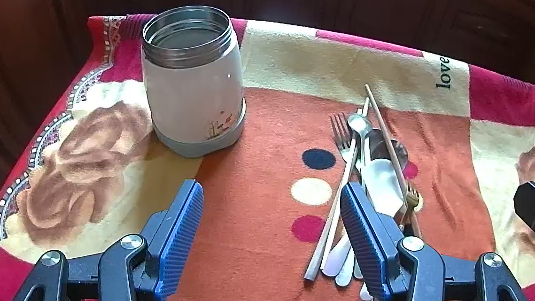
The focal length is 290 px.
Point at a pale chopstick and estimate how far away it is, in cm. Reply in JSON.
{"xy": [325, 243], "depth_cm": 24.4}
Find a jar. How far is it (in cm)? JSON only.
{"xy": [192, 71], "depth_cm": 22.8}
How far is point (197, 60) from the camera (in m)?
0.226
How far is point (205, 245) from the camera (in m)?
0.237
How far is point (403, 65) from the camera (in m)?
0.369
